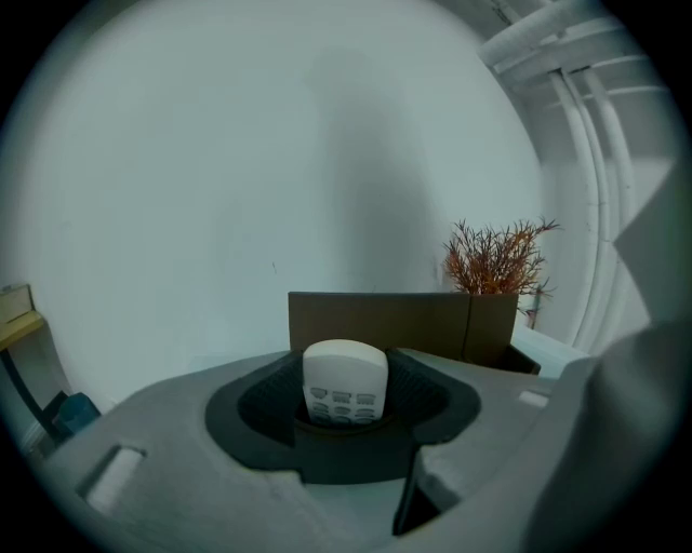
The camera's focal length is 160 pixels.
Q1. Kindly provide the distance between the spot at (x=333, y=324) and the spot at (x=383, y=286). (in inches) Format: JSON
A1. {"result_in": 8.5}

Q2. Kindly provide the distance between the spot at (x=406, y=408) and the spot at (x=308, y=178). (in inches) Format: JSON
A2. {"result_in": 12.4}

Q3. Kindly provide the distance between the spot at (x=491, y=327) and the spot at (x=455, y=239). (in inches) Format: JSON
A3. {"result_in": 11.1}

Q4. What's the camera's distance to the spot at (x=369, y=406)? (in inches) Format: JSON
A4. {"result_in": 3.2}

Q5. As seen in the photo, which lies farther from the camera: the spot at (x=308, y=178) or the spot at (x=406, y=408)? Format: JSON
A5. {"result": "spot at (x=308, y=178)"}

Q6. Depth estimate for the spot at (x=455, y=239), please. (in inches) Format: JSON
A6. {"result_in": 13.7}

